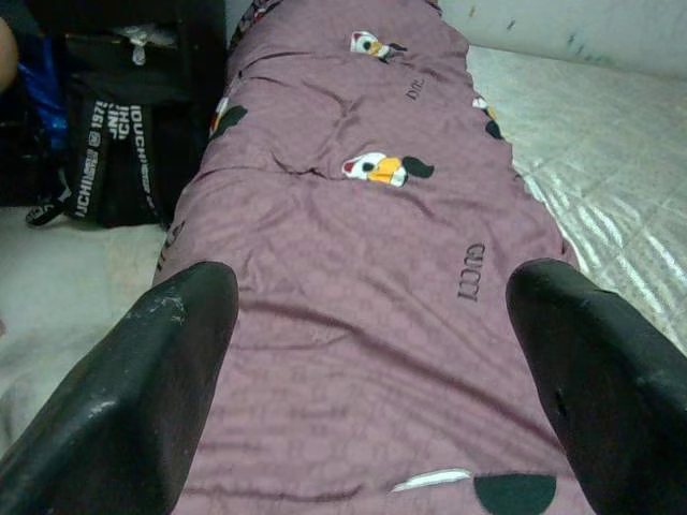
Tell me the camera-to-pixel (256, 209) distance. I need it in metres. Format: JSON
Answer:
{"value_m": 0.543}
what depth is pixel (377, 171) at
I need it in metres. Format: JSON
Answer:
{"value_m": 0.640}
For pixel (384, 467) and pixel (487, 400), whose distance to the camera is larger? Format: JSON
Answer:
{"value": "pixel (487, 400)"}
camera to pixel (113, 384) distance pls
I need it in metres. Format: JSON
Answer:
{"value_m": 0.057}
